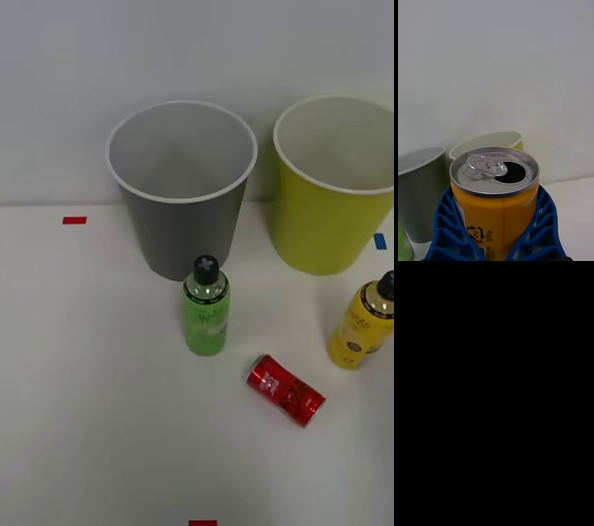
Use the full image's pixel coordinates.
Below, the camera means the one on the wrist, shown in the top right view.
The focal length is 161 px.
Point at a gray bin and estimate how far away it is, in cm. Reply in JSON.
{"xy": [419, 191], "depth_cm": 40.3}
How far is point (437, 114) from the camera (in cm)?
52.5
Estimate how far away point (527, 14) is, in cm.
43.6
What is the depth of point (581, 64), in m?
0.455
